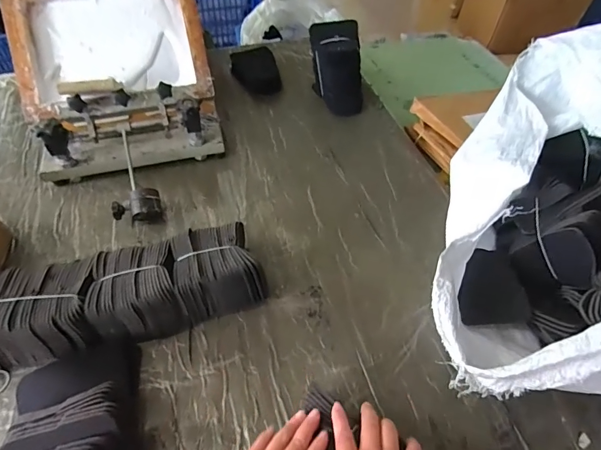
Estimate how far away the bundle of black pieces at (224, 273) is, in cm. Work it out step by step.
Edge pixels: (203, 228), (229, 313)
Real size ≈ 14.6 cm
Size in pixels = sqrt((229 - 203)^2 + (313 - 228)^2) = 89 px
Focal length ≈ 390 px
Depth = focal length * real size / size in pixels = 390 * 14.6 / 89 = 64.0 cm
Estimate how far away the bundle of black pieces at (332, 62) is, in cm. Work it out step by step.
Edge pixels: (334, 21), (340, 116)
Real size ≈ 23.0 cm
Size in pixels = sqrt((340 - 334)^2 + (116 - 21)^2) = 95 px
Depth = focal length * real size / size in pixels = 390 * 23.0 / 95 = 94.4 cm
